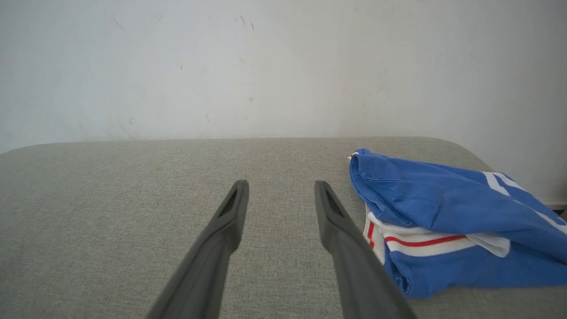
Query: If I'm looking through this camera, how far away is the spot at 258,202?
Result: 28cm.
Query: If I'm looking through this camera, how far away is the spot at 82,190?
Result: 31cm.
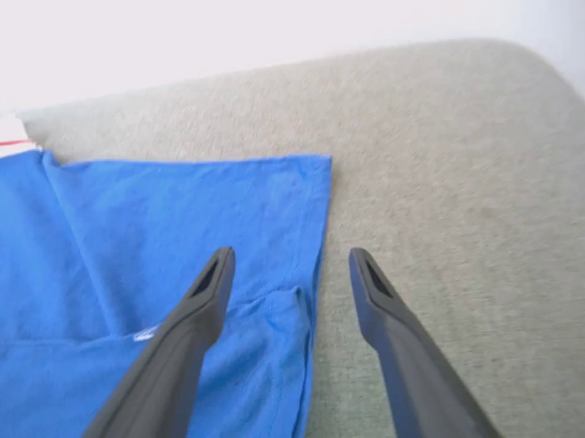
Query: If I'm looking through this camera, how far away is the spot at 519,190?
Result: 20cm.
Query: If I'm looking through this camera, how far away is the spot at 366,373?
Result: 16cm.
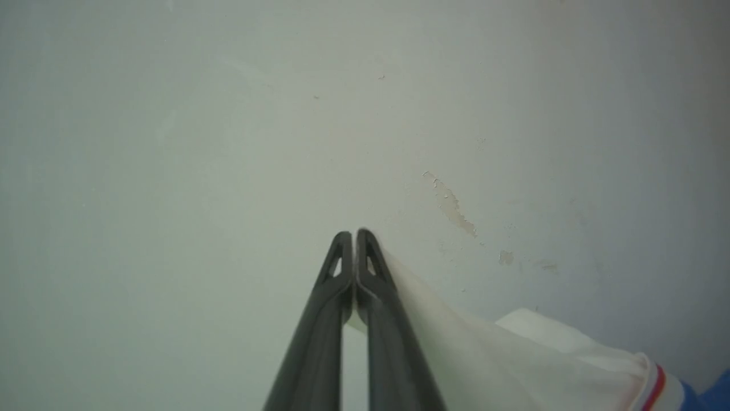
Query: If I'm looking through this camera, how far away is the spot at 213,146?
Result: 32cm.
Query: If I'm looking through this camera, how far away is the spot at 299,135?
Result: 33cm.
